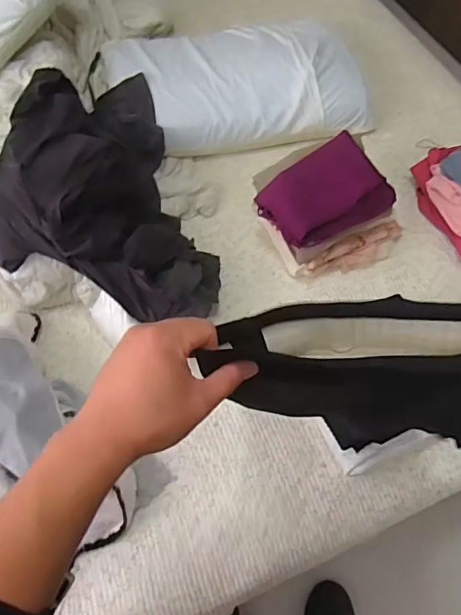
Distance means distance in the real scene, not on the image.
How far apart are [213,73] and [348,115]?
35.8 centimetres

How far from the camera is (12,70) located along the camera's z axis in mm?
1141

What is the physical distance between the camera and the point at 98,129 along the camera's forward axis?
1.166m

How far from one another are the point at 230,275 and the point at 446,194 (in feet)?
1.685

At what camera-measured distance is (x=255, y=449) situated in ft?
3.064

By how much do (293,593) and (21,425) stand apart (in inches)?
34.58

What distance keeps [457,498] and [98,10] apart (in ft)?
5.592

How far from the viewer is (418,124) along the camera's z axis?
133.8 centimetres

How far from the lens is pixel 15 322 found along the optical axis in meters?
0.981

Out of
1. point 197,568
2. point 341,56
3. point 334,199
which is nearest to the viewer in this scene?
point 197,568

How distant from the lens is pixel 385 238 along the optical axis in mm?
1103

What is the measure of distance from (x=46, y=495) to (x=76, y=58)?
133.2 cm

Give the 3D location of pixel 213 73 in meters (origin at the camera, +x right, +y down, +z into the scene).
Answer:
(-0.045, -0.599, 1.246)

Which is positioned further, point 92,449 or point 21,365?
point 21,365

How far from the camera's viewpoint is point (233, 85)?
122.9 centimetres

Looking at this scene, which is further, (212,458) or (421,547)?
(421,547)

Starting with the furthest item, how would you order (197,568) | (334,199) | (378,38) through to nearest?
(378,38)
(334,199)
(197,568)

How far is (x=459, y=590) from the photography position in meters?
1.345

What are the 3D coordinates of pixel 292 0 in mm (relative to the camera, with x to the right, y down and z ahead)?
(194, -964, 1535)

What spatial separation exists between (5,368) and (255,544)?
0.531 m

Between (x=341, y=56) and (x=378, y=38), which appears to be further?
(x=378, y=38)

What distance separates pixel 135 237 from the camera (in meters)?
0.943

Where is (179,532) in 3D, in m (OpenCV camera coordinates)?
(-0.091, 0.394, 0.867)
